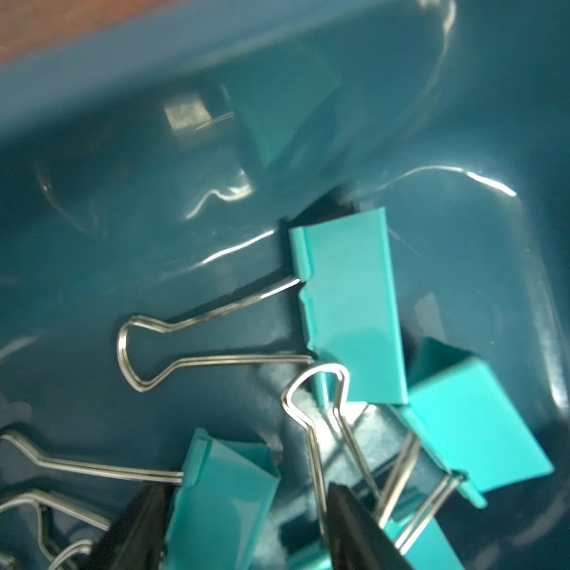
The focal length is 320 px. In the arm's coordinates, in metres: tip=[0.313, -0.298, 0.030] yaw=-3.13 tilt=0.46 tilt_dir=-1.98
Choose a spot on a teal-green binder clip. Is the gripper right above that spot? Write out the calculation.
Teal-green binder clip: pixel (223, 498)
Where the gripper would land: (241, 486)
Gap right in the picture ~ -0.007 m
Gap up in the picture ~ 0.003 m
Picture right, in the arm's axes = (cos(yaw), sin(yaw)) = (cos(-3.13), sin(-3.13)) = (-1.000, -0.012)
Picture up, in the arm's axes = (-sin(yaw), cos(yaw)) = (0.012, -1.000)
Move = gap right * picture right + gap up * picture up = -0.007 * (-1.000, -0.012) + 0.003 * (0.012, -1.000) = (0.007, -0.003) m
New position = tip + move = (0.313, -0.298) + (0.007, -0.003) = (0.320, -0.301) m
Distance to move = sqrt(0.007**2 + (-0.003)**2) = 0.008 m
Lined up (within 0.02 m)? 0.008 < 0.02, so yes
